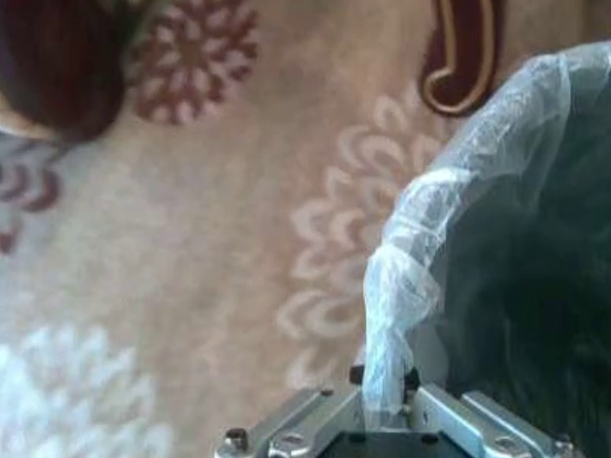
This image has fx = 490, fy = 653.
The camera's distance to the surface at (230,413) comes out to 49.3 cm.
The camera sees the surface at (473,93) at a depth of 53.7 cm.
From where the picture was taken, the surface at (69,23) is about 62.0 cm away.
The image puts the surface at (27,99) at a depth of 60.6 cm.
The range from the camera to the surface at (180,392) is 51.8 cm.
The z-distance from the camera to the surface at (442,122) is 55.7 cm.
